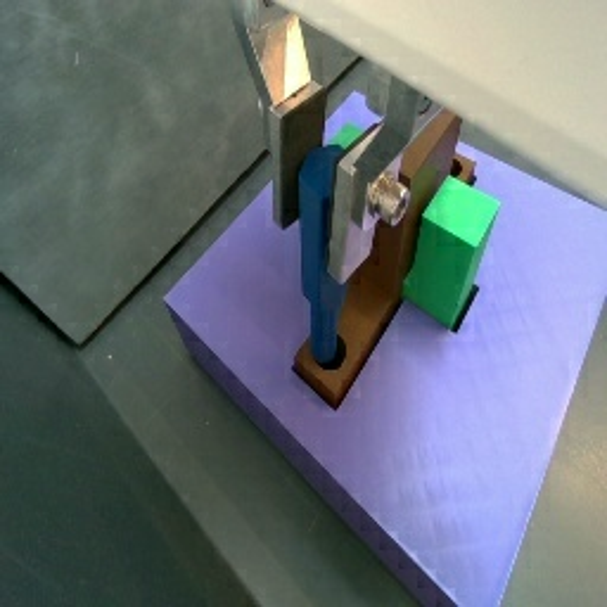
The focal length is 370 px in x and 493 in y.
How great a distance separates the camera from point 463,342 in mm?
221

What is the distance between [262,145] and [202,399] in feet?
0.715

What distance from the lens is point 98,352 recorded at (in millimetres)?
307

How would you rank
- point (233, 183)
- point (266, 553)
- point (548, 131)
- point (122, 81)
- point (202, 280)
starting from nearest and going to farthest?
1. point (548, 131)
2. point (266, 553)
3. point (202, 280)
4. point (122, 81)
5. point (233, 183)

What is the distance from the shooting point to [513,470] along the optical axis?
186 mm

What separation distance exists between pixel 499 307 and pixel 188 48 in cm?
32.2

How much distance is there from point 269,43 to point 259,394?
0.468ft

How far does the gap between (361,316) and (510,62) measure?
0.552ft

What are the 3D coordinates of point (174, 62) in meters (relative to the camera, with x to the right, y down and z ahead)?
(-0.115, -0.173, 0.348)

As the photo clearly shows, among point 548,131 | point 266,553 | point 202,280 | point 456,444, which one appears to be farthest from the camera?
point 202,280

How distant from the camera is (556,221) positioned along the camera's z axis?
0.257 m

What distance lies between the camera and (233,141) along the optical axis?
0.378 m

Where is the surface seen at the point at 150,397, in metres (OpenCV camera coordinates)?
(-0.112, 0.052, 0.284)

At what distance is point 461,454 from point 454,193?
4.09 inches

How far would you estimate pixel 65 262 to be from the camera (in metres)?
0.300

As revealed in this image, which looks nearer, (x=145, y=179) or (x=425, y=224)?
(x=425, y=224)

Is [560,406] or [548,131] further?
[560,406]

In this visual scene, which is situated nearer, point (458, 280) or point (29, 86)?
point (458, 280)

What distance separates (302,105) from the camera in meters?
0.130

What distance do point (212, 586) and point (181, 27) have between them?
1.168ft

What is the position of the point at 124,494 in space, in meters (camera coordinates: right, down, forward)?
(-0.094, 0.078, 0.202)

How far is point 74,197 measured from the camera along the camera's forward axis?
304mm

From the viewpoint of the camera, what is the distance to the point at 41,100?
0.294m
